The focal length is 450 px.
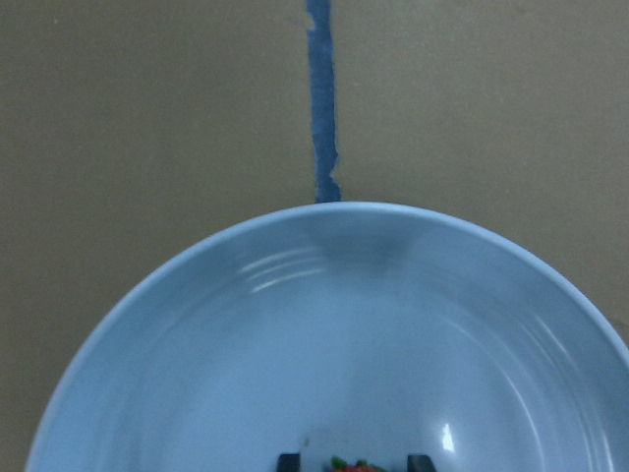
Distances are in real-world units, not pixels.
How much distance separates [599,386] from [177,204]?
15.8 centimetres

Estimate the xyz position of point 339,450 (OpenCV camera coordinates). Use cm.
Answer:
(0.8, 7.6, 16.0)

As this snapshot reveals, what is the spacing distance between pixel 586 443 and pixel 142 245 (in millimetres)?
169

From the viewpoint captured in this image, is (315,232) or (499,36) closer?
(315,232)

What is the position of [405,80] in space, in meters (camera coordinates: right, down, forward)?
(0.034, -0.059, 0.174)

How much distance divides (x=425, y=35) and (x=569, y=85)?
5.9 centimetres

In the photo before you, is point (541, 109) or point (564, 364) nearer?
point (564, 364)

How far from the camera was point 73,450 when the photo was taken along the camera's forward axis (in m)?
0.14

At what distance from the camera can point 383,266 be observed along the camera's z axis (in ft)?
0.53

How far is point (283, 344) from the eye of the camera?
0.16 metres

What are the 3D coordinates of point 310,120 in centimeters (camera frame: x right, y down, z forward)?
(-0.2, -4.3, 17.2)

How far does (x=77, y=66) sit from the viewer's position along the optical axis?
17.1cm

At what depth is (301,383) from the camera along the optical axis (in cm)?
16.2

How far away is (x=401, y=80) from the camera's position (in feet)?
0.57

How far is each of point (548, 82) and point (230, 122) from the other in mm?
123

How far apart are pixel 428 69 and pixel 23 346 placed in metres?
0.18

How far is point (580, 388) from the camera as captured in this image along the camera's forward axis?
152 millimetres

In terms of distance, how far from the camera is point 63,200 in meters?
0.17

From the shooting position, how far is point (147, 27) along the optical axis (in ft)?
0.57
